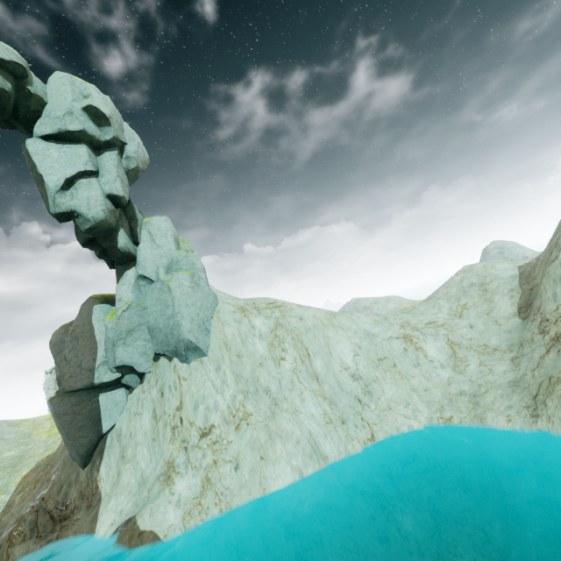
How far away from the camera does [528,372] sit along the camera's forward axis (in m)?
14.0

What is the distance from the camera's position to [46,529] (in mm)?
17375

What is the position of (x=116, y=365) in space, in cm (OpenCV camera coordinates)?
(-1115, 574, 1903)

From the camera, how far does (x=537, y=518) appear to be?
11078 millimetres

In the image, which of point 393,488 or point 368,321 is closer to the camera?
point 393,488

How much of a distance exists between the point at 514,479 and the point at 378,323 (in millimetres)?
11264

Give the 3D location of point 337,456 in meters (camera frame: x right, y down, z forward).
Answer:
(3.16, 9.66, 15.41)

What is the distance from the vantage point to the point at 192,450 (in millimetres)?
16656

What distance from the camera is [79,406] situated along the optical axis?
19531mm

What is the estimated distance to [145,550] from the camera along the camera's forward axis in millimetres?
13266

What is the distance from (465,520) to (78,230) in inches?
1070

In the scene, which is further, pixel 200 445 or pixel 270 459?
pixel 200 445

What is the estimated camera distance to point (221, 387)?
1847 centimetres

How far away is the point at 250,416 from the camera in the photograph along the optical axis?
1706cm

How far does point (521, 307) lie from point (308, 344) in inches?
540

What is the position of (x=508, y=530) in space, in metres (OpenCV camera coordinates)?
(9.53, 10.44, 11.70)

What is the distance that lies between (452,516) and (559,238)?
1593 cm

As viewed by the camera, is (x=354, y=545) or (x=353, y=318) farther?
(x=353, y=318)

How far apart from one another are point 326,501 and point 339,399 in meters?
5.38

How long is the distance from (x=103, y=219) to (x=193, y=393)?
1237 centimetres

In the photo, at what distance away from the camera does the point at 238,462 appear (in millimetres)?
15477

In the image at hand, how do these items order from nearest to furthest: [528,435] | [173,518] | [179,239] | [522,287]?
[528,435] → [173,518] → [522,287] → [179,239]

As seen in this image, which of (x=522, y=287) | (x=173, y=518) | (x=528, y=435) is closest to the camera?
(x=528, y=435)
